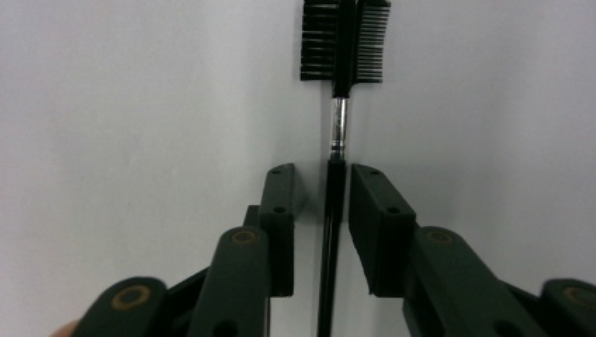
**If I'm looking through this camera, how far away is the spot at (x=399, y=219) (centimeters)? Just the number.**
6.7

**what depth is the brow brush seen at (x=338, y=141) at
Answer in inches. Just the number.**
4.0

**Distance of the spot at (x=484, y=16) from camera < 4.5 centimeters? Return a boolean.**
False

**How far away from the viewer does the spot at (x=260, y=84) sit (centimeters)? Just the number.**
9.7

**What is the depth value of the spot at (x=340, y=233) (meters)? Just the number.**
0.106

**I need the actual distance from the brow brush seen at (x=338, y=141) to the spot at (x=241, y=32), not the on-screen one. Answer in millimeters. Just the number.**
45

